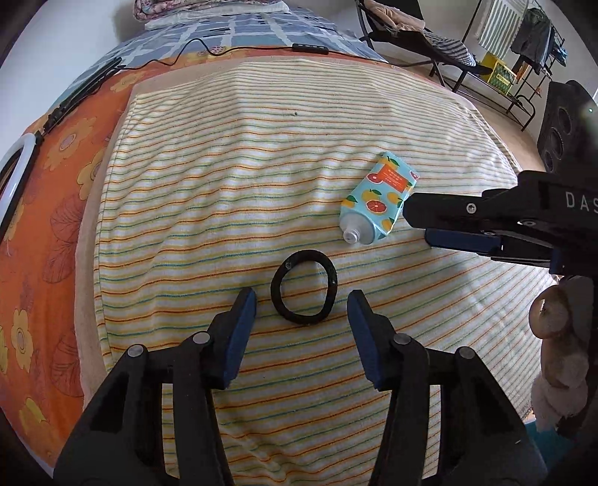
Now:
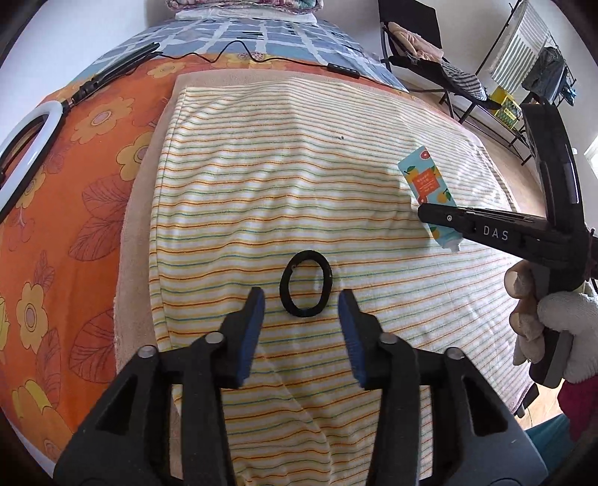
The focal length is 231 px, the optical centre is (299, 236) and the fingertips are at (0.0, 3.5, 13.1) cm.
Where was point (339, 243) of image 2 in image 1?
[284, 237]
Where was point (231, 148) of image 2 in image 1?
[170, 148]
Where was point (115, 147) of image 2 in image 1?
[76, 168]
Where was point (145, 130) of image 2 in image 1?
[101, 146]
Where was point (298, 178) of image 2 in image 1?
[236, 167]
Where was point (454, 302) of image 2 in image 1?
[457, 291]
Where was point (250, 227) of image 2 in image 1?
[181, 230]
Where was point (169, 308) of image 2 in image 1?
[111, 324]
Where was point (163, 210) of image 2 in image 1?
[106, 224]
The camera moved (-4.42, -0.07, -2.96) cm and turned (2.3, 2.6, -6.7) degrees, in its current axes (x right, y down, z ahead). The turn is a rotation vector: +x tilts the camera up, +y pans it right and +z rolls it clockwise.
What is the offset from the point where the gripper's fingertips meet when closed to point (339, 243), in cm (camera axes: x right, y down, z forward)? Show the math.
In image 1: (284, 237)
Lens distortion: small
Corrected for the turn = (284, 237) rotated by (-2.3, -2.6, 6.7) degrees = (273, 244)
Disparity in x = 273 - 339 = -66 px
Pixels from centre = 273 - 299 = -26 px
Depth = (focal length · move right - pixels from centre · move ahead) / disparity = (231 · (-4.42) - (-26) · (-2.96)) / (-66) = (-1021.02 - 76.96) / (-66) = -1097.98 / (-66) = 16.6 cm
Right of the camera = (x - centre x) · depth / focal length = (339 - 299) · 16.6 / 231 = 2.9 cm
Down from the camera = (y - centre y) · depth / focal length = (243 - 236) · 16.6 / 231 = 0.5 cm
Offset = (right, down, depth) - fingertips = (2.9, 0.5, 16.6) - (0.0, 3.5, 13.1) = (2.9, -3.0, 3.5) cm
Is that point where the fingertips would close? no
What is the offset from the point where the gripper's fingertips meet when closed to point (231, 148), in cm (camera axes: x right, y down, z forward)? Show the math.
In image 1: (170, 148)
Lens distortion: too large to triangulate
Depth ≈ 18.7 cm
Right of the camera ≈ -6.1 cm
Down from the camera ≈ -7.8 cm
Offset = (right, down, depth) - fingertips = (-6.1, -7.8, 18.7) - (0.0, 3.5, 13.1) = (-6.1, -11.3, 5.6) cm
Is that point where the fingertips would close? no
